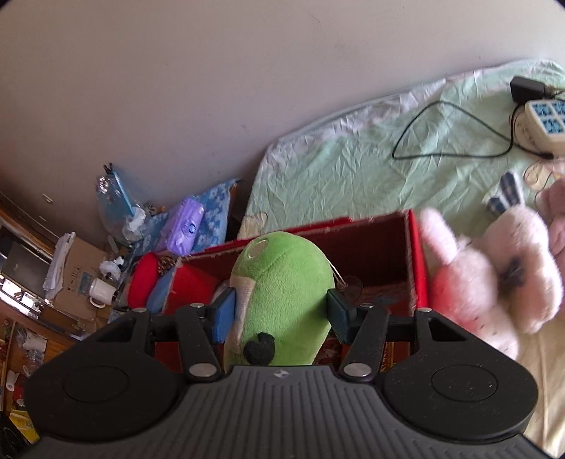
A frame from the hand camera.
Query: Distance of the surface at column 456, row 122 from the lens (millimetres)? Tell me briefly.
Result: I'd say 333 mm.
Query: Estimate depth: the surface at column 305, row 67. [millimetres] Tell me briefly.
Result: It's about 457 mm away.
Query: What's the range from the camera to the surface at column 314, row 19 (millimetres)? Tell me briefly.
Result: 368 mm from the camera.
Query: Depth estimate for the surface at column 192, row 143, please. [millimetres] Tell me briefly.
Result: Maybe 682 mm.
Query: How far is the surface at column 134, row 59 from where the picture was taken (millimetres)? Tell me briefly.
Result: The camera is 462 mm from the surface at column 134, row 59.
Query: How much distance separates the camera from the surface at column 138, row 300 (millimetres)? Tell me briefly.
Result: It's 583 mm away.
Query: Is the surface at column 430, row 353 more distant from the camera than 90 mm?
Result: no
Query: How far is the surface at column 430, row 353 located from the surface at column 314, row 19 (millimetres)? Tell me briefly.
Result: About 518 mm.
